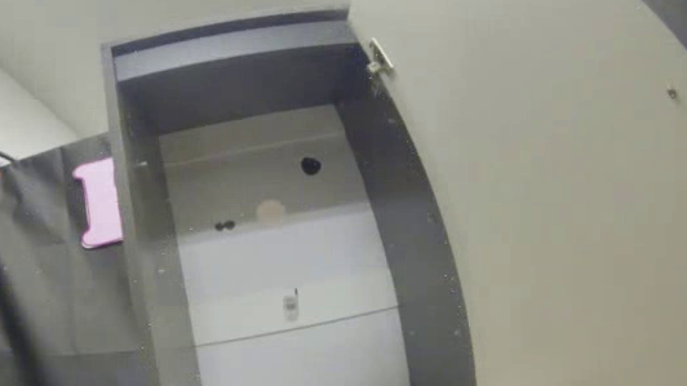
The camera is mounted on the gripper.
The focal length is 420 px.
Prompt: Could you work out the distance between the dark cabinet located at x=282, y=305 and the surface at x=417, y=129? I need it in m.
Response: Approx. 0.414m.

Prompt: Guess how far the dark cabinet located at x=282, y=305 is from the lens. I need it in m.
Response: Approx. 0.706m.

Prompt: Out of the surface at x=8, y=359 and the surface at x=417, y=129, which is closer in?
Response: The surface at x=417, y=129.

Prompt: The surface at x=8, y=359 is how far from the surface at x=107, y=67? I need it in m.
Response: Approx. 0.953m.

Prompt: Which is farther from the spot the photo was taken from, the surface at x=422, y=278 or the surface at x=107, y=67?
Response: The surface at x=422, y=278.

